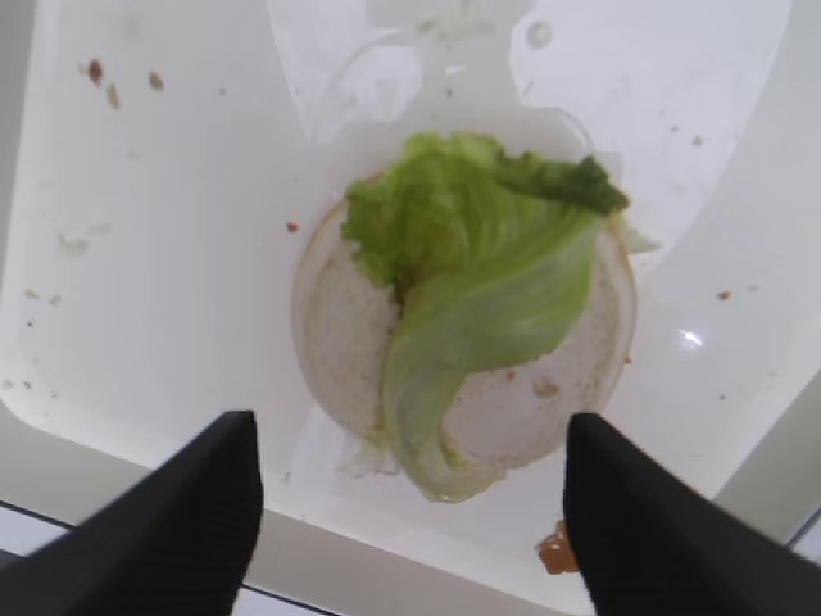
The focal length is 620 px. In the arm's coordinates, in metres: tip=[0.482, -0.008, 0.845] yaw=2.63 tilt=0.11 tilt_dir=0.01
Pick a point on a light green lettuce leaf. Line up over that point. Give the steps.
Light green lettuce leaf: pixel (476, 300)
Going straight down, the gripper lands at: (429, 347)
Error right in the picture ≈ 0.011 m
Error up in the picture ≈ 0.014 m
Picture right, in the arm's axes = (cos(yaw), sin(yaw)) = (cos(2.63), sin(2.63)) = (-0.872, 0.490)
Picture up, in the arm's axes = (-sin(yaw), cos(yaw)) = (-0.490, -0.872)
Move = error right × picture right + error up × picture up = 0.011 × (-0.872, 0.490) + 0.014 × (-0.490, -0.872) = (-0.016, -0.007) m
Goal = tip + move = (0.482, -0.008) + (-0.016, -0.007) = (0.466, -0.015) m
Length of the move = √((-0.016)² + (-0.007)²) = 0.017 m
Lined up before moving (within 0.02 m)? 0.017 < 0.02, so yes
